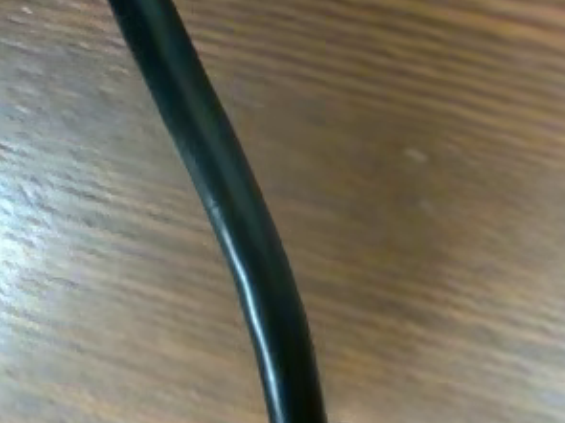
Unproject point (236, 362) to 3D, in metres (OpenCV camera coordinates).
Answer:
(-0.008, 0.027, 0.109)

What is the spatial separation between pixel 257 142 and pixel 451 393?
0.169 feet

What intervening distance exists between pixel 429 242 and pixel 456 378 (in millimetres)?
23

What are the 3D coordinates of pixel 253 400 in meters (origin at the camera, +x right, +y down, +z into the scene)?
(-0.005, 0.034, 0.110)

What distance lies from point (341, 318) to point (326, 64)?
41 mm

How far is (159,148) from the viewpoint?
104 mm

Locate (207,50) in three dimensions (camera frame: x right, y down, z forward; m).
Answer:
(-0.011, -0.025, 0.098)

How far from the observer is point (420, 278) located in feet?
0.317

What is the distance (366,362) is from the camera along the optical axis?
102 mm

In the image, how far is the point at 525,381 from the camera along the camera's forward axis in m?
0.096

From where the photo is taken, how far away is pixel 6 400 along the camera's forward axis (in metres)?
0.126

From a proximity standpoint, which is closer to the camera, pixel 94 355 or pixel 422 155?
pixel 422 155

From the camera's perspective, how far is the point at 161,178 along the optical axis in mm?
105

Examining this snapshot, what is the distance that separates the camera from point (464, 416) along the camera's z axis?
3.93 inches

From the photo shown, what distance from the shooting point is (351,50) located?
9.2 centimetres

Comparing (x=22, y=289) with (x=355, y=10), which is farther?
(x=22, y=289)

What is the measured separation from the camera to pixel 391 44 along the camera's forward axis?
0.090 metres

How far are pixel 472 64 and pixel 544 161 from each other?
0.018 meters

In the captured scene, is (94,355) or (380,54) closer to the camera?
(380,54)
